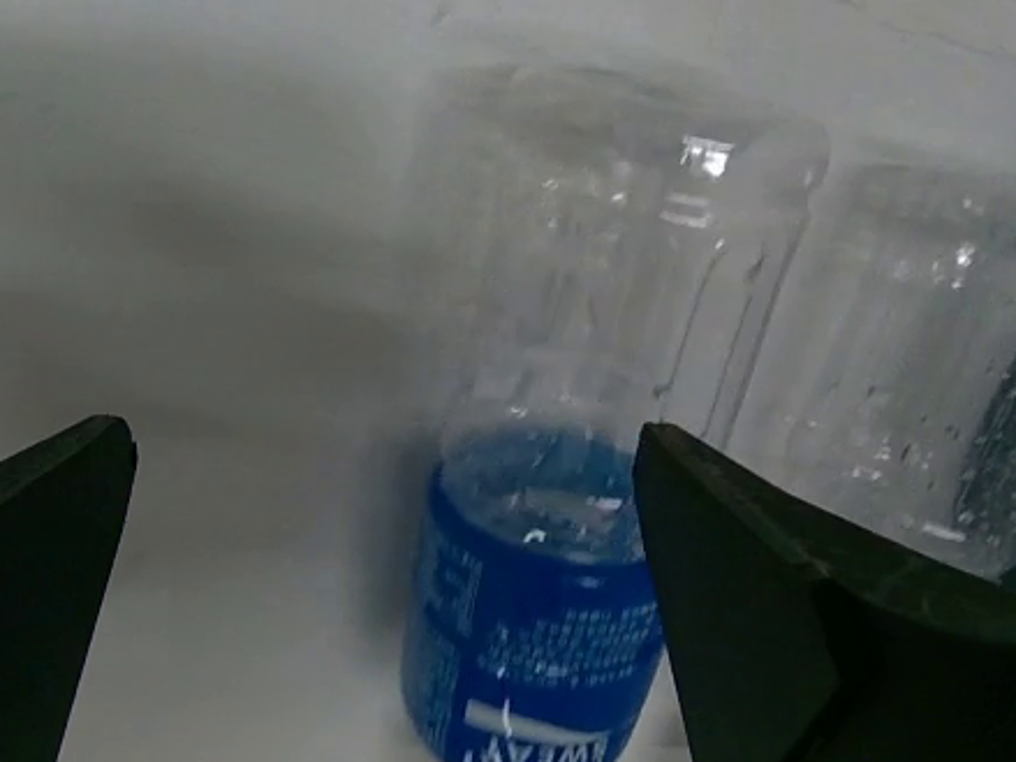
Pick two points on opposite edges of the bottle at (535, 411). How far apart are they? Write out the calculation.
True span ≈ 16.5 cm
Edges: (425, 742), (646, 83)
Apparent span = sqrt((646 - 425)^2 + (742 - 83)^2) = 695 px
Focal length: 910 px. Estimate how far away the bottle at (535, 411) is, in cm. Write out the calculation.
Distance from the camera = focal length * true span / apparent span = 910 * 16.5 / 695 = 21.6 cm
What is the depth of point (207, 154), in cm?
19.2
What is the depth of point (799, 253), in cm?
23.9
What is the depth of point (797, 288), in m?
0.243
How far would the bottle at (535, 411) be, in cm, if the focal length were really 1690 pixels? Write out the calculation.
Distance from the camera = focal length * true span / apparent span = 1690 * 16.5 / 695 = 40.1 cm
